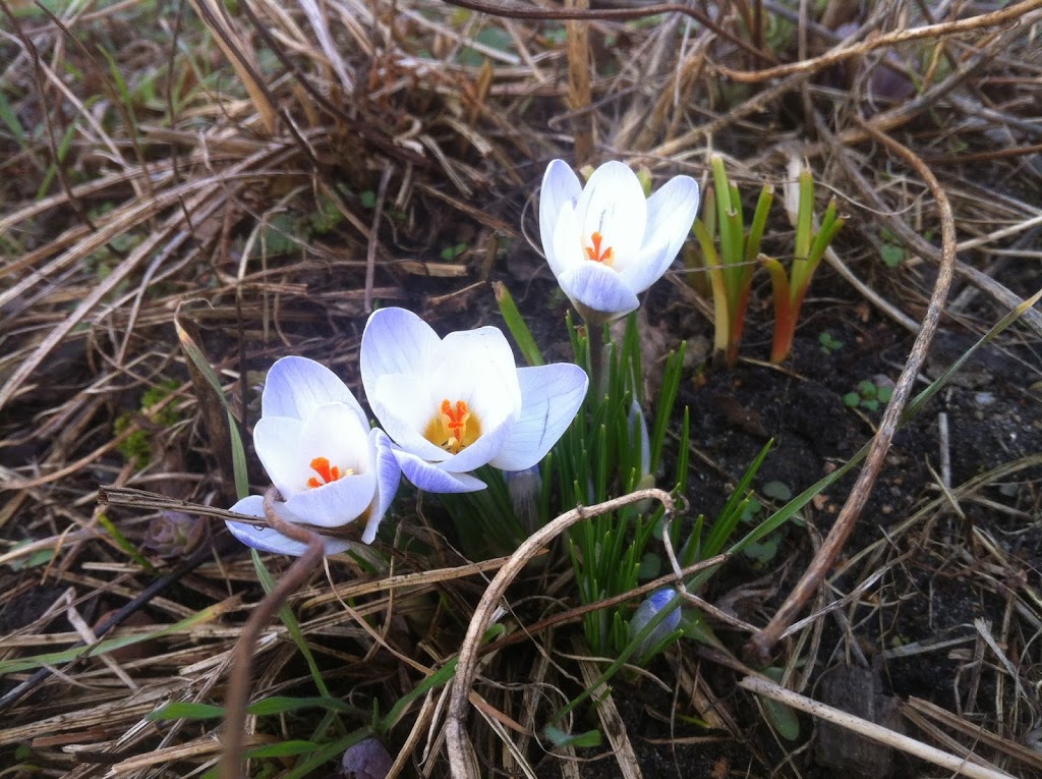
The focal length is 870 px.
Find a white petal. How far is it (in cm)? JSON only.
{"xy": [271, 535], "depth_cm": 20.5}
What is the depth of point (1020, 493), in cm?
28.2
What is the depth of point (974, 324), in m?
0.327
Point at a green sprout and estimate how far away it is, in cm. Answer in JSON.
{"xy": [730, 255], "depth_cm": 28.8}
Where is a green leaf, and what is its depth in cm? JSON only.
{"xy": [290, 623], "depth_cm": 22.5}
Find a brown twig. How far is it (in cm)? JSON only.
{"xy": [886, 427], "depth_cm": 23.2}
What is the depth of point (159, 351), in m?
0.347
